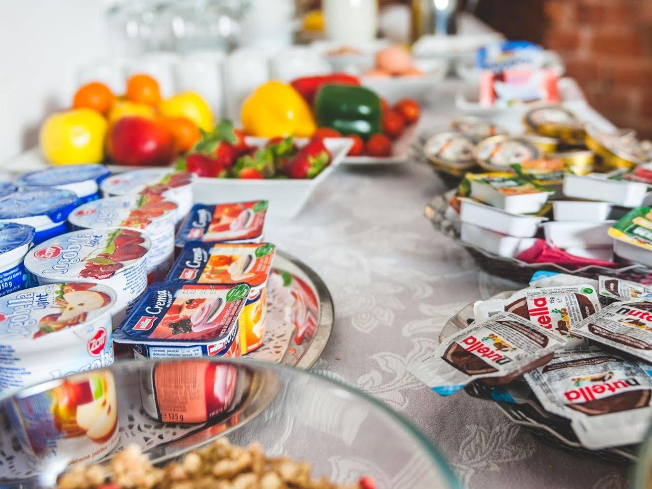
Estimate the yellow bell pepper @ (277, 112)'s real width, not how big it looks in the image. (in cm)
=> 9 cm
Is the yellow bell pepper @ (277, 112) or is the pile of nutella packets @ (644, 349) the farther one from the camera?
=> the yellow bell pepper
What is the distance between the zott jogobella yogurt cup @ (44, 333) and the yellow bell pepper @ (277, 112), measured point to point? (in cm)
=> 63 cm
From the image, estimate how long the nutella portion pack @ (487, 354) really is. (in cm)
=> 8 cm
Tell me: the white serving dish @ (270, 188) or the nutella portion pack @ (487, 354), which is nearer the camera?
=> the nutella portion pack
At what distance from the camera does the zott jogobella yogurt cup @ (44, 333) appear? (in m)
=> 0.45 m
